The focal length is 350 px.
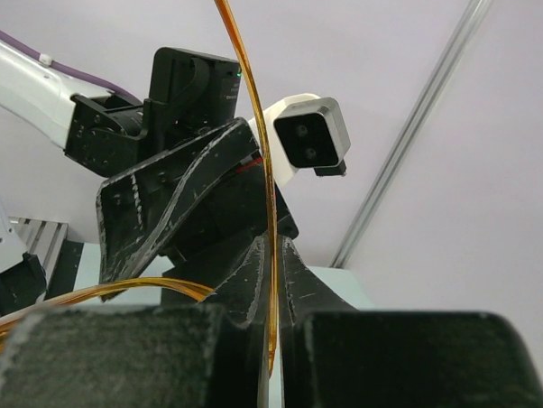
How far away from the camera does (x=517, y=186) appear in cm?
64.7

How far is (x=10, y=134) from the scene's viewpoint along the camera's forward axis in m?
0.65

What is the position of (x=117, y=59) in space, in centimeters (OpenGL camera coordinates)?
(-28.1, 26.4, -64.4)

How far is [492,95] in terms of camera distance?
28.37 inches

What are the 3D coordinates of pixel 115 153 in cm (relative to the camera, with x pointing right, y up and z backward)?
(-12.9, 4.1, -29.2)

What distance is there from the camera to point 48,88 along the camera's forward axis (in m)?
0.31

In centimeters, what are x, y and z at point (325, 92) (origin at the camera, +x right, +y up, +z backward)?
(12.2, 25.3, -79.8)

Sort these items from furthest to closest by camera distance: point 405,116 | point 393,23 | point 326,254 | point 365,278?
1. point 326,254
2. point 365,278
3. point 405,116
4. point 393,23

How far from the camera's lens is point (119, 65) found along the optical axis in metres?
0.65

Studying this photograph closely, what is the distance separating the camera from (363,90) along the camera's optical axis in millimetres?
827

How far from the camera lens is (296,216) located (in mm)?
953

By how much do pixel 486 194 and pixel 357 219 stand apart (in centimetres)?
37.1

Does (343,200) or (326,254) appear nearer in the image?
(343,200)

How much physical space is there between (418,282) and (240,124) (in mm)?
729

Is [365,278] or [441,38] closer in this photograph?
[441,38]

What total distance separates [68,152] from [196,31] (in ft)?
1.46

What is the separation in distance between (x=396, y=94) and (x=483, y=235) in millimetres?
389

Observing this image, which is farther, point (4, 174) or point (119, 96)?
point (4, 174)

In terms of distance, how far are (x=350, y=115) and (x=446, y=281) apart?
17.08 inches

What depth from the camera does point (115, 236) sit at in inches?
7.38

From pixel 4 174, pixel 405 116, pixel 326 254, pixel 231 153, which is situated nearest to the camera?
pixel 231 153

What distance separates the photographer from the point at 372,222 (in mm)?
986

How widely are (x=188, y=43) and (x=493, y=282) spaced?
0.73 m
